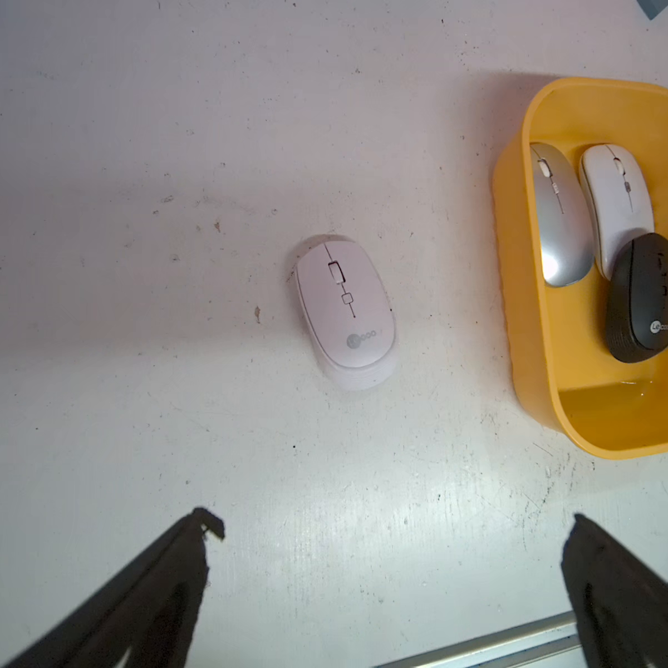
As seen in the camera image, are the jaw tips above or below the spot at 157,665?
above

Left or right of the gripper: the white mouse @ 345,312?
left

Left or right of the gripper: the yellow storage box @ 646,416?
right

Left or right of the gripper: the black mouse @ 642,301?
right

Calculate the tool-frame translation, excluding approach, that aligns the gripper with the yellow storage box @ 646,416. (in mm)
right 208, then down 103

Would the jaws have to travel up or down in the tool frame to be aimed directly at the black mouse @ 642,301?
down

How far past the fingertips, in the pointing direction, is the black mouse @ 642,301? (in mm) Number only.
203

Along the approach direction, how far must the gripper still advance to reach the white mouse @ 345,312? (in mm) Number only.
162

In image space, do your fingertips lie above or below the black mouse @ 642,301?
below

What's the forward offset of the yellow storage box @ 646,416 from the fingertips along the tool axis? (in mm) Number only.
172

